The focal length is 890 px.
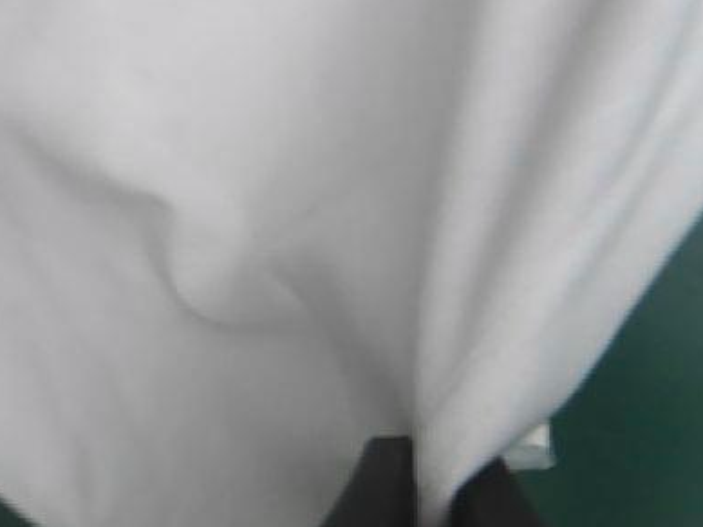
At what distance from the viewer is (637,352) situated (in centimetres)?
22.7

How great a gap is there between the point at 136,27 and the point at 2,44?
0.115 ft

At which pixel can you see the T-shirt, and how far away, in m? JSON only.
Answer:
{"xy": [208, 148], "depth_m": 0.238}

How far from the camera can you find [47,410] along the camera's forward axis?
257 millimetres

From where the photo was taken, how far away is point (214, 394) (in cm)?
24.3

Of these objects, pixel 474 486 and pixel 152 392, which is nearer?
pixel 474 486

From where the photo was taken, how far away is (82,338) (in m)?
0.253

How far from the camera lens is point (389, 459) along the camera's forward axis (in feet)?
0.362

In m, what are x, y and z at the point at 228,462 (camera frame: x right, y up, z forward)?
(-0.033, -0.054, 0.243)

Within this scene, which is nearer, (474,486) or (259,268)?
(474,486)

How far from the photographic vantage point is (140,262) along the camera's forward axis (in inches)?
9.63

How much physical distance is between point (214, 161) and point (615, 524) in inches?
5.60

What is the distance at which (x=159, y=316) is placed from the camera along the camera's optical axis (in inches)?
9.68

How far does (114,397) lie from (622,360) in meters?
0.138

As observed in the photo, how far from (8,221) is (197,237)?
0.058 m

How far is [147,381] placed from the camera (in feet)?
0.815

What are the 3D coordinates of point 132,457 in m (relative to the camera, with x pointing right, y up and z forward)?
(-0.060, -0.053, 0.251)
